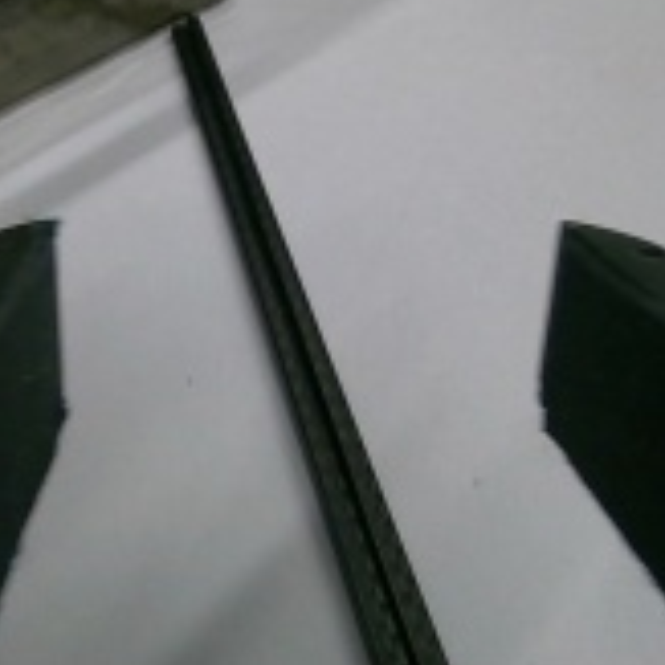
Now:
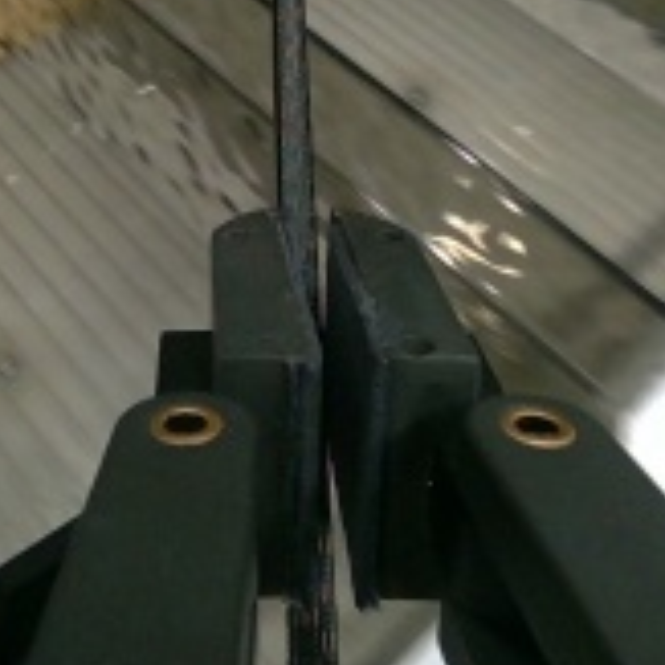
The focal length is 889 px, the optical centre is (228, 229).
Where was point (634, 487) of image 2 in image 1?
on the gripper
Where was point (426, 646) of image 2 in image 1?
[155, 52]
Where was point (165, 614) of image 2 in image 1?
on the gripper
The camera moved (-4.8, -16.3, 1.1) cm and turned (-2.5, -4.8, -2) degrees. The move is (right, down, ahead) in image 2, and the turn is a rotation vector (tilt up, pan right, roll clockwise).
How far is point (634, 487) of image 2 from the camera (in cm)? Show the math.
Same point in image 1: it moves with the camera, so can't triangulate
Depth by eye ≈ 6.4 cm
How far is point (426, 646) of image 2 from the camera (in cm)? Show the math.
Same point in image 1: (155, 52)
Lens distortion: small
Without the rotation = (155, 52) rotated by (2.5, 4.8, 2) degrees = (236, 11)
Disparity in y = 11 - 646 = -635 px
Pixels from centre = 11 - 229 = -218 px
Depth = (focal length * move down - pixels from centre * move ahead) / disparity = (889 * (-16.3) - (-218) * 1.1) / (-635) = (-14490.7 - (-239.8)) / (-635) = -14250.9 / (-635) = 22.4 cm
